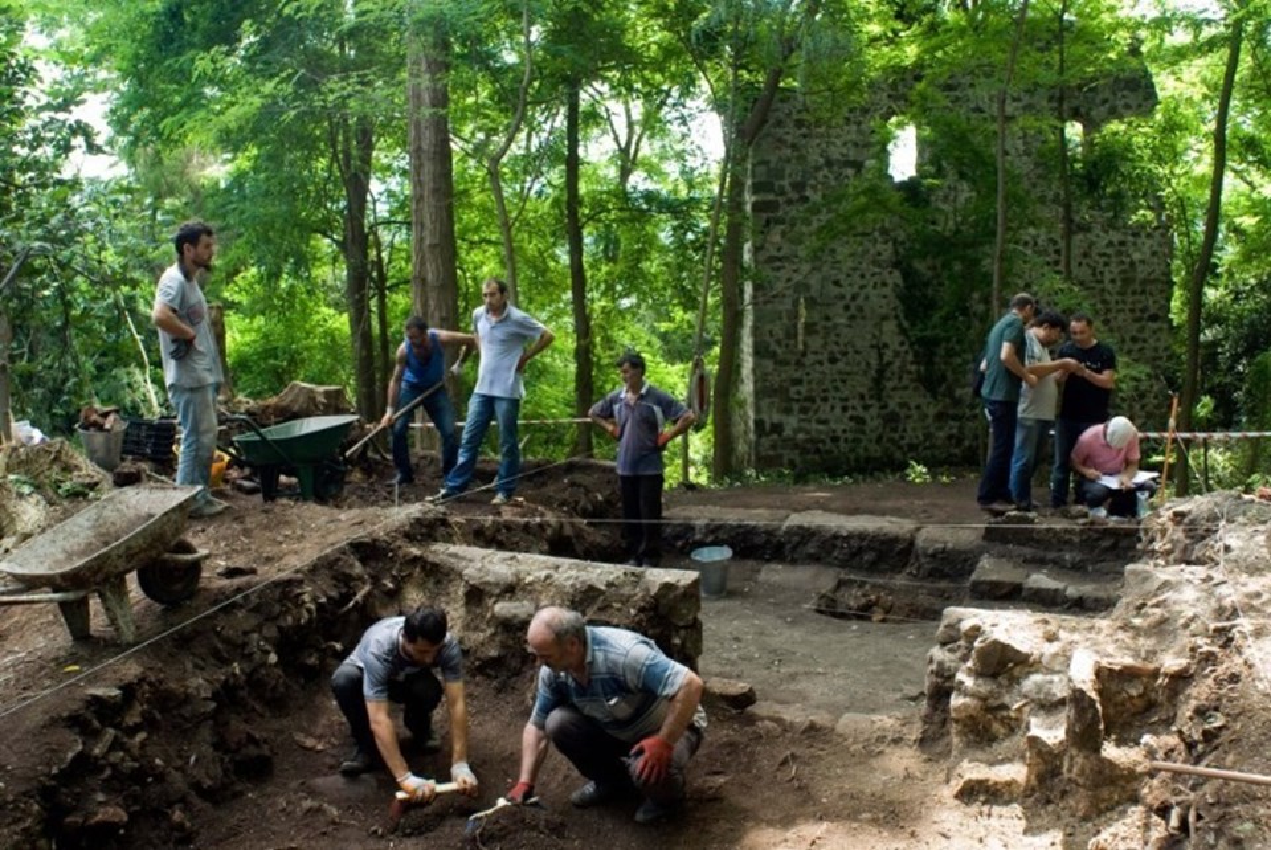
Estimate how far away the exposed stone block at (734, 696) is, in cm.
573.4
